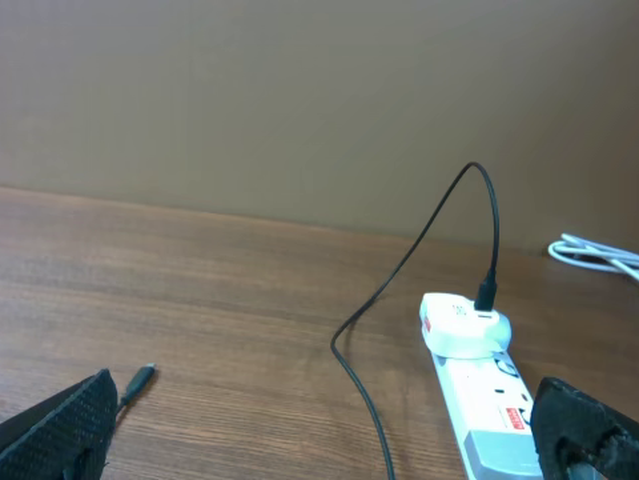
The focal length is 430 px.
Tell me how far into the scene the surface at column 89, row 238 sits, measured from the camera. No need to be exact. I'd say 53 centimetres.
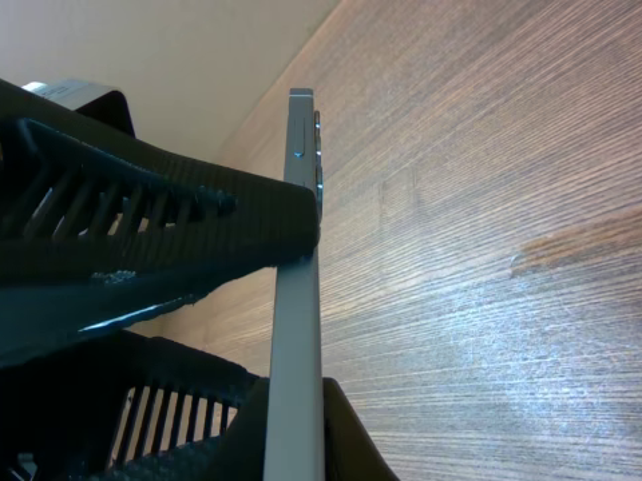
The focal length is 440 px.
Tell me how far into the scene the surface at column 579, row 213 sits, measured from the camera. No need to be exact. I'd say 21 centimetres.
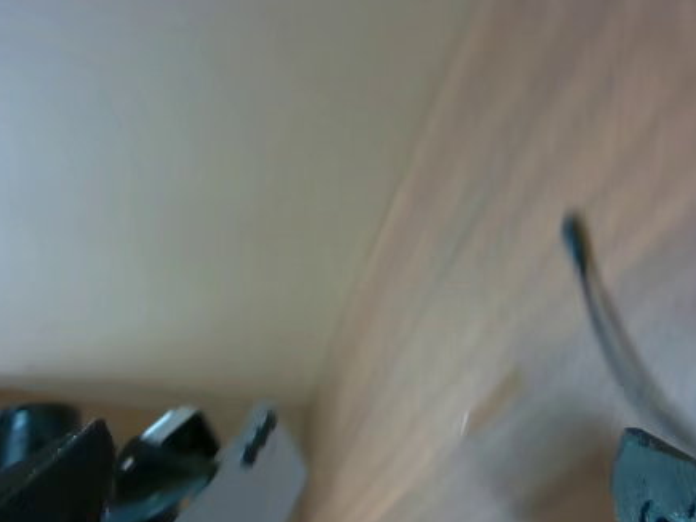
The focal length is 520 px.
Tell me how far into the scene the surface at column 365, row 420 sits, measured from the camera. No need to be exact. I'd say 66 centimetres.
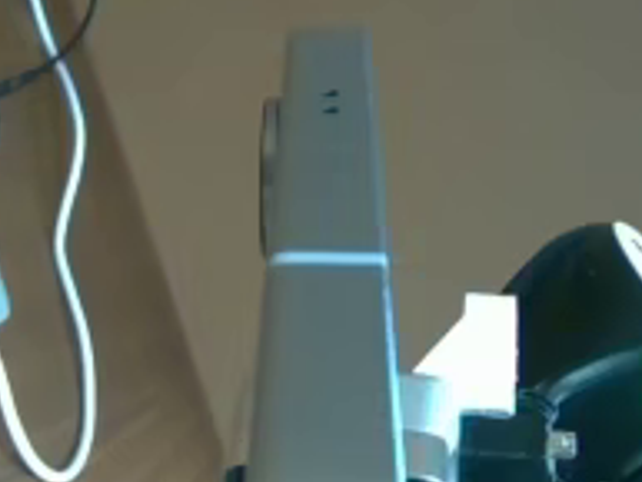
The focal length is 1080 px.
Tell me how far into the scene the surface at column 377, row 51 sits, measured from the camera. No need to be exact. I'd say 99 centimetres.
